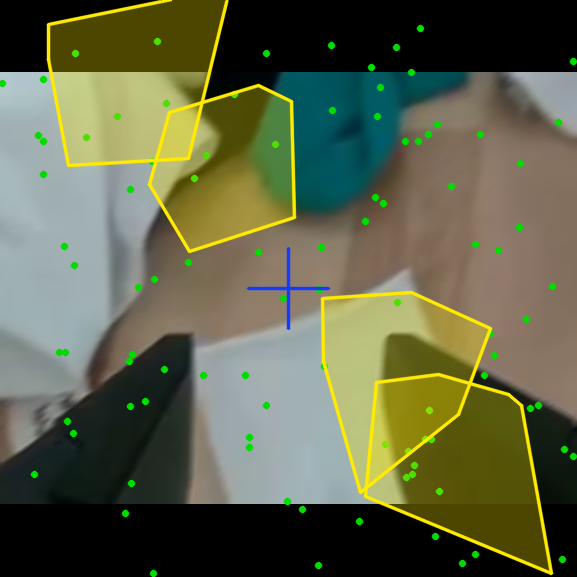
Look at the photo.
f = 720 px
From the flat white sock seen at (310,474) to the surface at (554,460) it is 7.0 in.
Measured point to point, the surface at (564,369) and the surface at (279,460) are 3.8 in apart.
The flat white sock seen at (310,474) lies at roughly 9.6 in from the camera.
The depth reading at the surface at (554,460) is 2.8 in.
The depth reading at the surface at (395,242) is 11.1 in.
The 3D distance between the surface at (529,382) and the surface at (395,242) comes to 2.8 in.
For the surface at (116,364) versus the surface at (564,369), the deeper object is the surface at (116,364).
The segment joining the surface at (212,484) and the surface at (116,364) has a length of 2.5 in.
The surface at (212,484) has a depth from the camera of 9.9 in.
